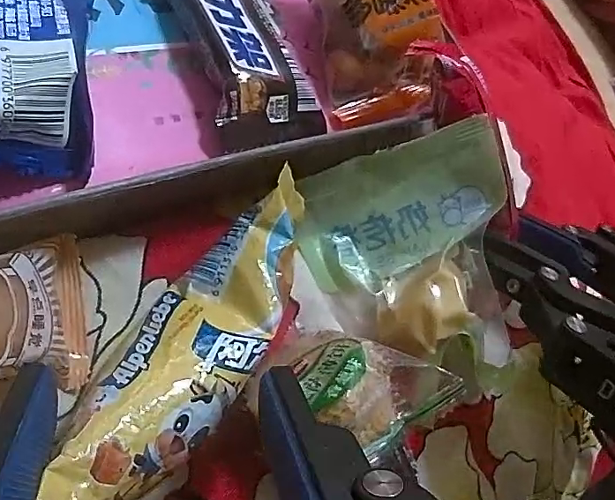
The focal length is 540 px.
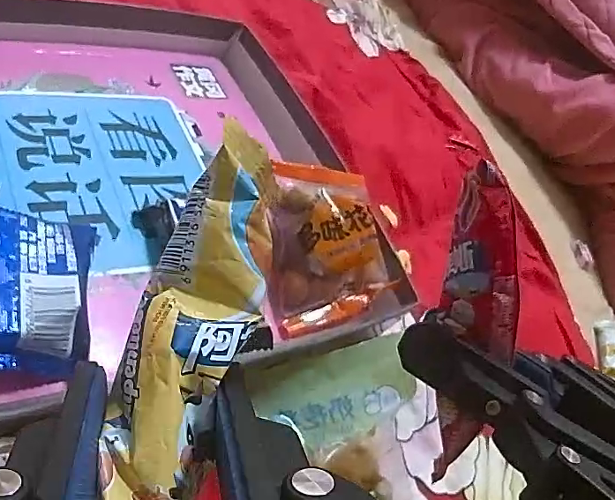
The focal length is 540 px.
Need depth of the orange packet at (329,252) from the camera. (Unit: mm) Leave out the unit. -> 258
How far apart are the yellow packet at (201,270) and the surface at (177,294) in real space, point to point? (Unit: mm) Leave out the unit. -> 8
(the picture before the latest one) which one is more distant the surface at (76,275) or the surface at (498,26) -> surface at (498,26)
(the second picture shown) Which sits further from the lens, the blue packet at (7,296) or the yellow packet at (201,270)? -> blue packet
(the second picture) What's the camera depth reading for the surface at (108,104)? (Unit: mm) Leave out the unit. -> 277
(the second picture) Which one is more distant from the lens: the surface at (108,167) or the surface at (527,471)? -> surface at (108,167)
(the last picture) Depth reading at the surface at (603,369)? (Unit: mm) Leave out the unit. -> 451
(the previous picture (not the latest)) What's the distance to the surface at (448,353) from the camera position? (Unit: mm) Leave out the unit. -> 176
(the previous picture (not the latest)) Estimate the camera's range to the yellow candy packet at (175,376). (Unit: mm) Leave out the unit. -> 118
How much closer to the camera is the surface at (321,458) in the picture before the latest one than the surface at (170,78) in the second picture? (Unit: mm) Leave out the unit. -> 230
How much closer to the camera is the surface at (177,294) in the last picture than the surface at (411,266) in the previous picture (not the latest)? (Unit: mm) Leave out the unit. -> 66
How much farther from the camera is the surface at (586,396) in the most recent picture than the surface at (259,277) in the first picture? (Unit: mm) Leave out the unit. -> 48
